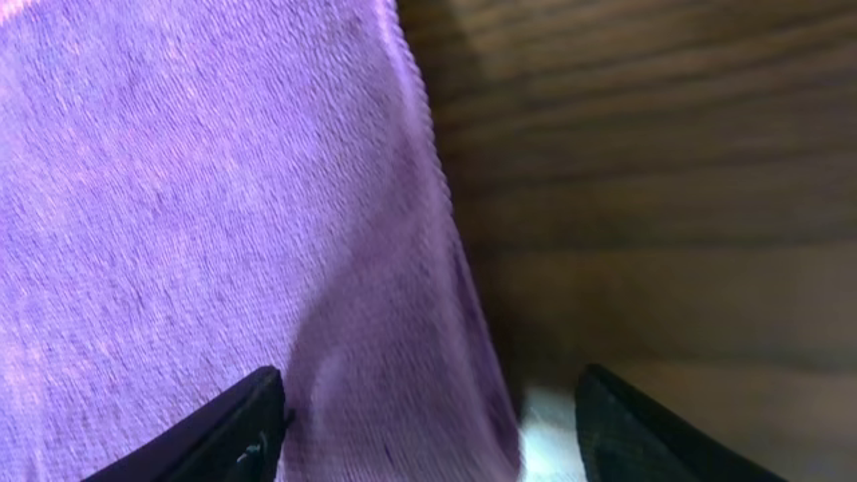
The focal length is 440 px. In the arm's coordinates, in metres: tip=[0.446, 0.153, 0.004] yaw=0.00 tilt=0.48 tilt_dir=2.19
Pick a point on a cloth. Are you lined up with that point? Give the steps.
Cloth: at (230, 241)
Spot straight below the gripper: (428, 393)
Error right in the image ≈ -0.053 m
Error up in the image ≈ 0.034 m
Image right, in the arm's axes = (cos(yaw), sin(yaw)) = (cos(0.00), sin(0.00)) = (1.000, 0.000)
Image up, in the arm's axes = (-sin(yaw), cos(yaw)) = (0.000, 1.000)
Move = error right · image right + error up · image up = -0.053 · (1.000, 0.000) + 0.034 · (0.000, 1.000) = (-0.053, 0.034) m
Target = tip + move = (0.446, 0.153) + (-0.053, 0.034) = (0.393, 0.187) m
Length of the move = √((-0.053)² + 0.034²) = 0.063 m
Lined up (within 0.02 m)? 0.063 ≥ 0.02, so no
